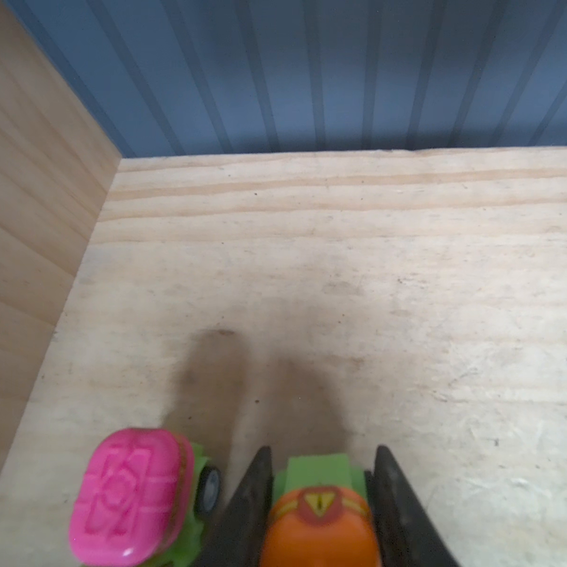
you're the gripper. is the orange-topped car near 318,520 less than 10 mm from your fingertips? Nope.
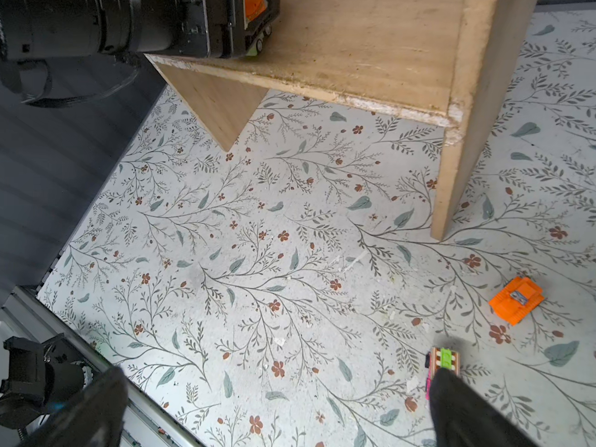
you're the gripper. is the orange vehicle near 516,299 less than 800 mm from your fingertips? Yep.
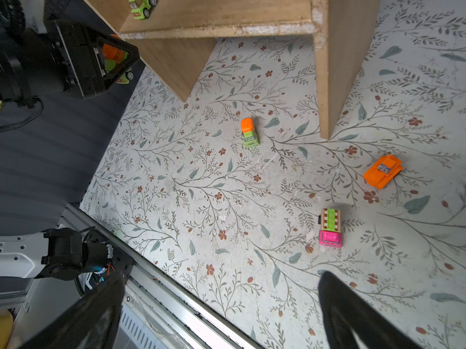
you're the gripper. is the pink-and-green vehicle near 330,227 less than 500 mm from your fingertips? Yep.
